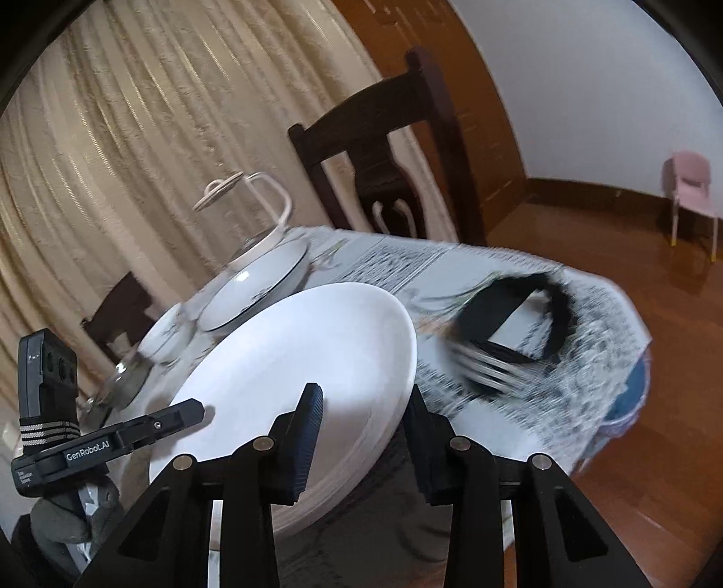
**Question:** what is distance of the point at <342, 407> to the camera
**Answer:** Its depth is about 14.1 centimeters.

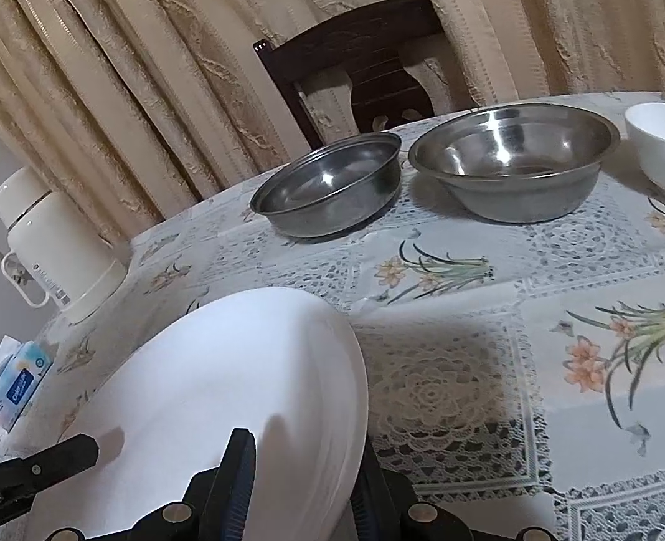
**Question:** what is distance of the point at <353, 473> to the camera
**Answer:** Its depth is about 8.4 centimeters.

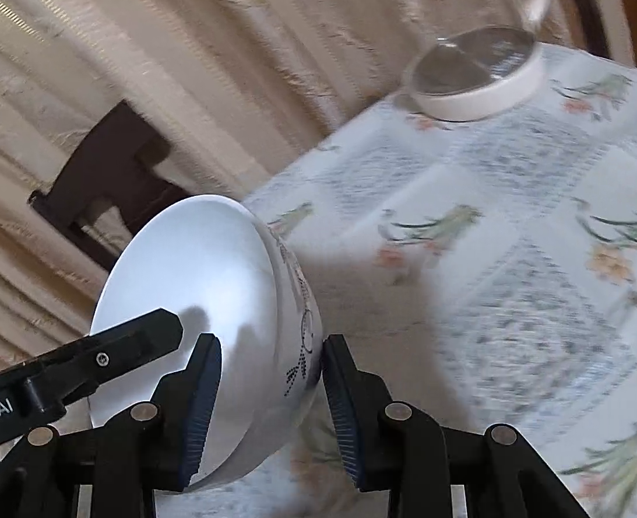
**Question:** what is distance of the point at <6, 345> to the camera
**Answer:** Its depth is about 70.8 centimeters.

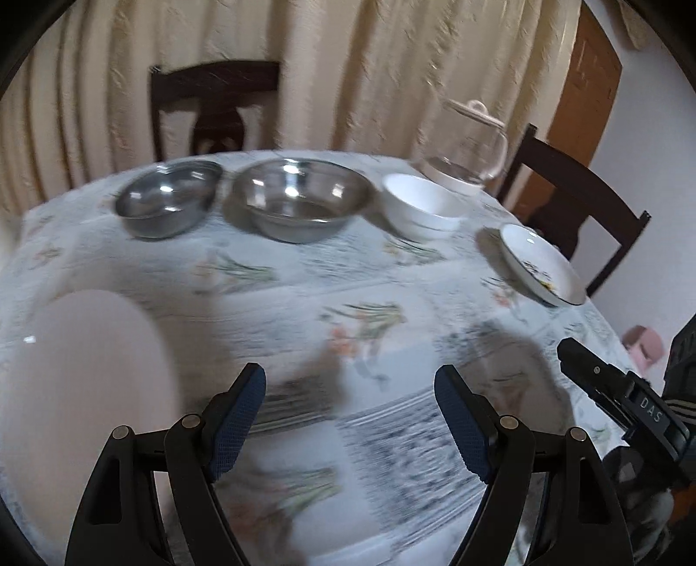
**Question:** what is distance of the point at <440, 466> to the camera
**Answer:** Its depth is about 15.1 centimeters.

